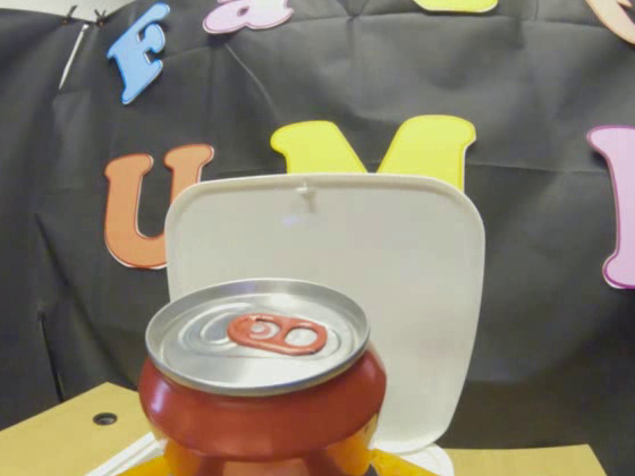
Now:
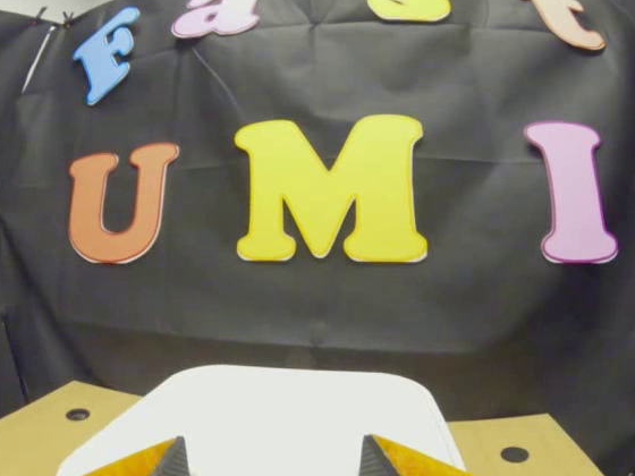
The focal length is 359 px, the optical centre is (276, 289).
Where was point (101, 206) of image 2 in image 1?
[136, 209]
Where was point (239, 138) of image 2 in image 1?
[275, 140]
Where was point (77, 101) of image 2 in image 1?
[112, 100]
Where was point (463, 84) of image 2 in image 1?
[518, 82]
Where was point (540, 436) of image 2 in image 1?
[573, 468]
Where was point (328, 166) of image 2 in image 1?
[371, 171]
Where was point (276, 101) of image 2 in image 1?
[314, 100]
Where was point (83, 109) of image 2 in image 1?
[118, 108]
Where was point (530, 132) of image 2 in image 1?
[593, 137]
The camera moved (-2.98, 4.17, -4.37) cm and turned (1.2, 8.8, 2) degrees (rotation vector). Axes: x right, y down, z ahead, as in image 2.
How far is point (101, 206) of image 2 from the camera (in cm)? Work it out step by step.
In image 1: (136, 209)
Lens distortion: too large to triangulate
Depth by eye ≈ 73.7 cm
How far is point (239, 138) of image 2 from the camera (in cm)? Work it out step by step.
In image 1: (275, 140)
Lens distortion: too large to triangulate
Depth by eye ≈ 63.4 cm
